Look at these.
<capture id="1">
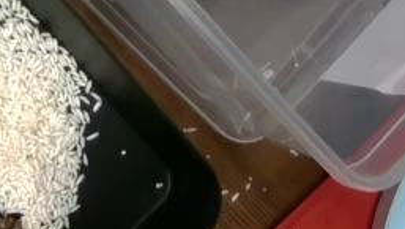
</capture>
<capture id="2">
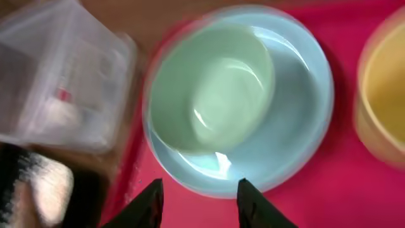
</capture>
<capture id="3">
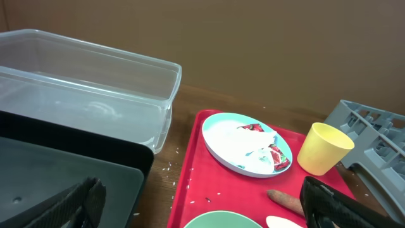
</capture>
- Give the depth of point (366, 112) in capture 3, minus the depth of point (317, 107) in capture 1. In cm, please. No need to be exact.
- 26 cm
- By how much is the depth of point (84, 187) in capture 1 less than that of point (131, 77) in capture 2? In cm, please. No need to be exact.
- 6 cm
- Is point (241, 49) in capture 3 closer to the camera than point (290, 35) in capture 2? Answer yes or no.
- No
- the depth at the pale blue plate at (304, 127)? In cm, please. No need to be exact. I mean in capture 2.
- 16 cm
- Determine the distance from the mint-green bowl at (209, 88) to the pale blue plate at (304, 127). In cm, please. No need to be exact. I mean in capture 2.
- 10 cm
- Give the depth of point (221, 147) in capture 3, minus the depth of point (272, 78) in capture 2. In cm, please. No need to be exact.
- 21 cm
